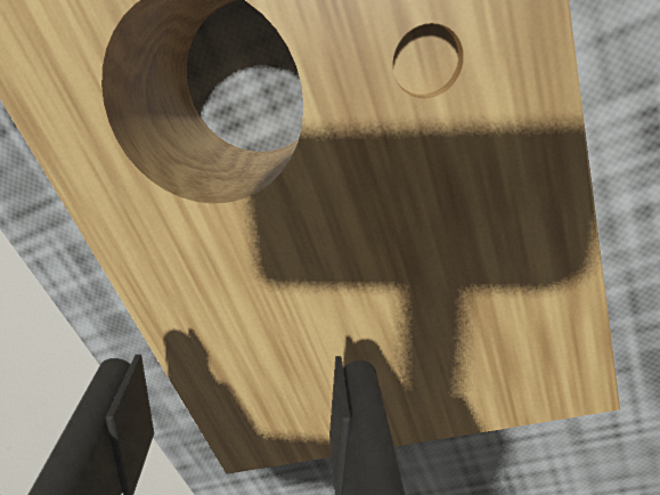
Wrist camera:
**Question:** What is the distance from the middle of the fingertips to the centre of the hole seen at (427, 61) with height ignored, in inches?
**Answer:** 2.9

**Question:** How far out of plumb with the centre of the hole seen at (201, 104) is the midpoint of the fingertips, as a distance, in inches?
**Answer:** 2.3

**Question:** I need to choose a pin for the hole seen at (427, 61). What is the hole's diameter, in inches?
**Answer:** 0.5

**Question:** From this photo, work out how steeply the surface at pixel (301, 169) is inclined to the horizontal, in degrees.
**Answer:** 0

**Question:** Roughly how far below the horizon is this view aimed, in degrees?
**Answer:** 65

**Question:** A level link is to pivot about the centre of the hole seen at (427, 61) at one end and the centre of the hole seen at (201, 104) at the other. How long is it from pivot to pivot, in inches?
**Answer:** 1.8

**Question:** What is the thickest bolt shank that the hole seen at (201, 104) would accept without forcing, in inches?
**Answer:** 1.7

